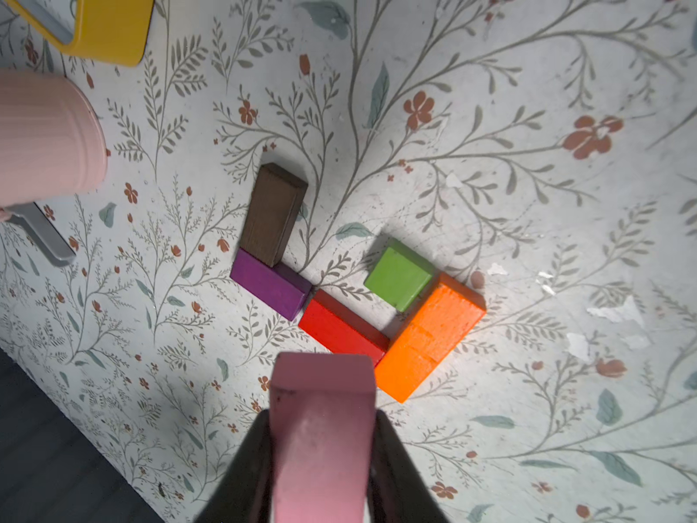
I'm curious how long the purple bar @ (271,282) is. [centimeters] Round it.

6

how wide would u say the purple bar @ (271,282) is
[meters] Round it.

0.03

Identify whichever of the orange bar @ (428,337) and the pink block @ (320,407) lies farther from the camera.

orange bar

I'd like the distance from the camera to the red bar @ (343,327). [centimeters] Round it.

20

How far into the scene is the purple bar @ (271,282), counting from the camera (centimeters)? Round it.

21

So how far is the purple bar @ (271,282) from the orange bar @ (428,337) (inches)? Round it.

4

